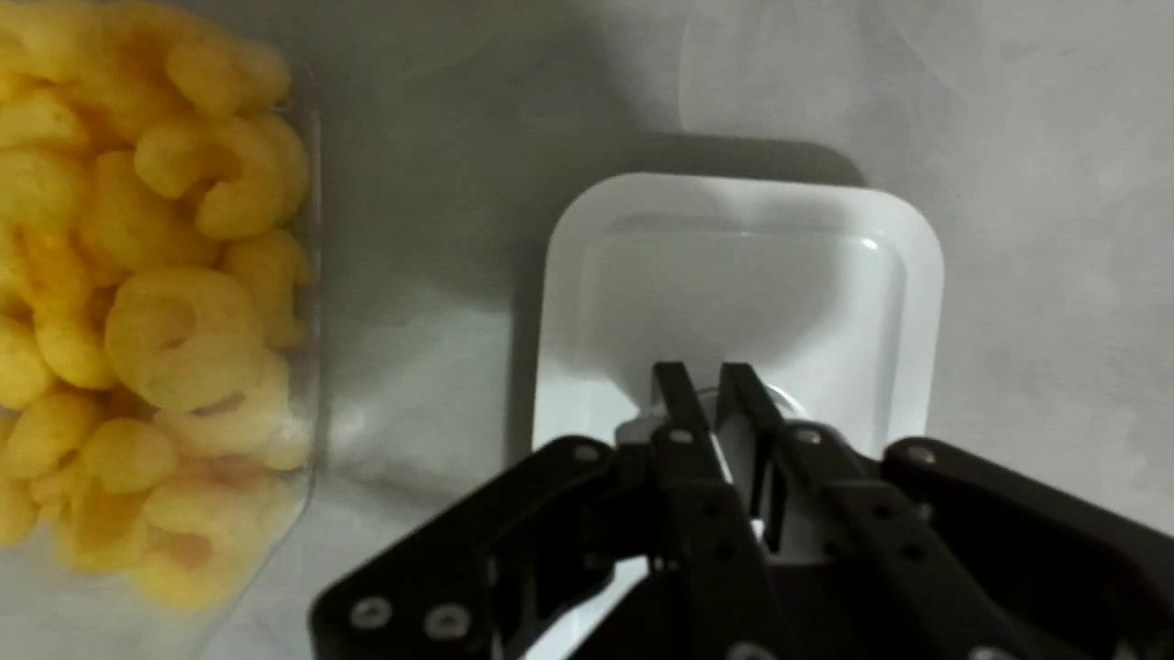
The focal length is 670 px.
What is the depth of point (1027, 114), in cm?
20.1
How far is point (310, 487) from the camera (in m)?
0.218
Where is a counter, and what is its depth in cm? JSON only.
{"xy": [423, 274], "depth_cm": 20.7}
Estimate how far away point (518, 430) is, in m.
0.218
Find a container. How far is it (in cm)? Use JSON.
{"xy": [100, 602], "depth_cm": 22.5}
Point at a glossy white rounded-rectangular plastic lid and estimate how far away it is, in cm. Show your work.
Position in the image: (734, 284)
Endpoints: (543, 307), (936, 331)
Span in the image = sqrt((936 - 543)**2 + (331 - 307)**2) = 394 px
Real span ~ 12.2 cm
Distance from the camera = focal length * real span / span in the image = 670 * 12.2 / 394 = 20.7 cm
